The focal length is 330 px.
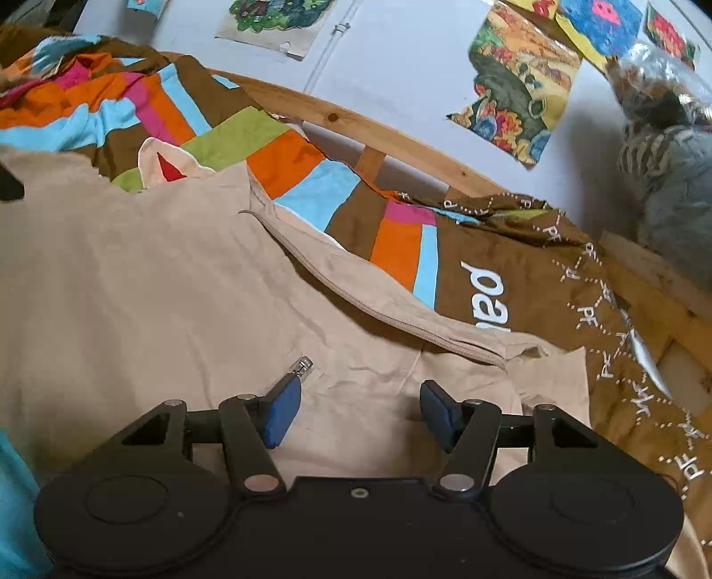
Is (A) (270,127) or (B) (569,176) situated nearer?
(A) (270,127)

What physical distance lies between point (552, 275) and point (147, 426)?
1.792ft

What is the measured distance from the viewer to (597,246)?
63.4cm

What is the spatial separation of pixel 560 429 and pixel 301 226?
380mm

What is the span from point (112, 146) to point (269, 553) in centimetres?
43.6

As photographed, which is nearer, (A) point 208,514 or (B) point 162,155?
(A) point 208,514

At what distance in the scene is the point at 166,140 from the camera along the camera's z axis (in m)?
0.361

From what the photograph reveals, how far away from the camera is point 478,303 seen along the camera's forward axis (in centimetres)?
42.1

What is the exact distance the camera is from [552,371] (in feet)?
0.848

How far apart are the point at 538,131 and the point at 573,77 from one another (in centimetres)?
20.3

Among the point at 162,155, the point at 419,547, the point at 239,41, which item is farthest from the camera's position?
the point at 239,41

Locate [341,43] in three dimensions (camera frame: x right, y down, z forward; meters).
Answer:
(-0.046, -0.602, 0.582)

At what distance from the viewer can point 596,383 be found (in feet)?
0.996

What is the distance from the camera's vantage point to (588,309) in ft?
1.346

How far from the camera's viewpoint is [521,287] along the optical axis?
17.97 inches

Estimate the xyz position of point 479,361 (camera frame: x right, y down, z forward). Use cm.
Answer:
(7.1, 3.3, 19.0)

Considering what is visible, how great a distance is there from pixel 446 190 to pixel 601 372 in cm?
47.3

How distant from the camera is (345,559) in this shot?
0.125 ft

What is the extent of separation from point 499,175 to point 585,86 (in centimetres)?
37.3

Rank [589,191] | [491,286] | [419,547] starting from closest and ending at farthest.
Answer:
[419,547] < [491,286] < [589,191]

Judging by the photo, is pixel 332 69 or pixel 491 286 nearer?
pixel 491 286

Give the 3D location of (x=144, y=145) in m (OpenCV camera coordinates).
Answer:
(-0.281, -0.210, 0.325)

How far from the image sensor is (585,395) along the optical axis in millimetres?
253
